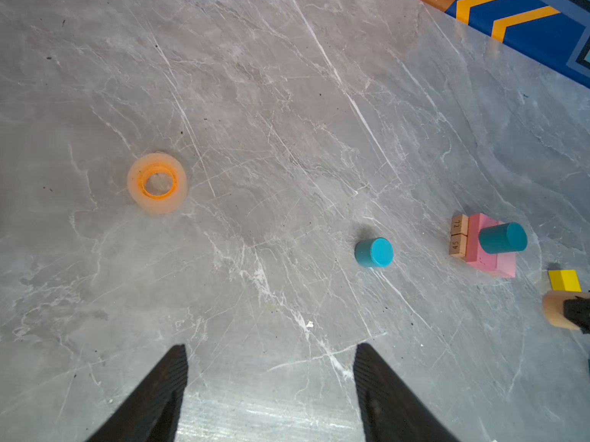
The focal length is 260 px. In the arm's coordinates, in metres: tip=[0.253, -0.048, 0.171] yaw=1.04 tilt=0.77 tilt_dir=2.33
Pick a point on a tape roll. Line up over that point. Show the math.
Tape roll: pixel (155, 164)
Where the gripper would land: (224, 317)
Error right in the image ~ -0.072 m
Error up in the image ~ 0.131 m
Image right, in the arm's axes = (cos(yaw), sin(yaw)) = (cos(1.04), sin(1.04)) = (0.506, 0.862)
Image up, in the arm's axes = (-sin(yaw), cos(yaw)) = (-0.862, 0.506)
Move = error right * image right + error up * image up = -0.072 * (0.506, 0.862) + 0.131 * (-0.862, 0.506) = (-0.149, 0.004) m
Target = tip + move = (0.253, -0.048) + (-0.149, 0.004) = (0.104, -0.044) m
Distance to move = sqrt((-0.149)**2 + 0.004**2) = 0.149 m
Lined up before moving (within 0.02 m)? 0.149 >= 0.02, so no
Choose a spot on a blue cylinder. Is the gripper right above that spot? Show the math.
Blue cylinder: pixel (374, 251)
Where the gripper would land: (224, 317)
Error right in the image ~ 0.148 m
Error up in the image ~ 0.059 m
Image right, in the arm's axes = (cos(yaw), sin(yaw)) = (cos(1.04), sin(1.04)) = (0.506, 0.862)
Image up, in the arm's axes = (-sin(yaw), cos(yaw)) = (-0.862, 0.506)
Move = error right * image right + error up * image up = 0.148 * (0.506, 0.862) + 0.059 * (-0.862, 0.506) = (0.024, 0.157) m
Target = tip + move = (0.253, -0.048) + (0.024, 0.157) = (0.277, 0.109) m
Distance to move = sqrt(0.024**2 + 0.157**2) = 0.159 m
Lined up (within 0.02 m)? 0.159 >= 0.02, so no
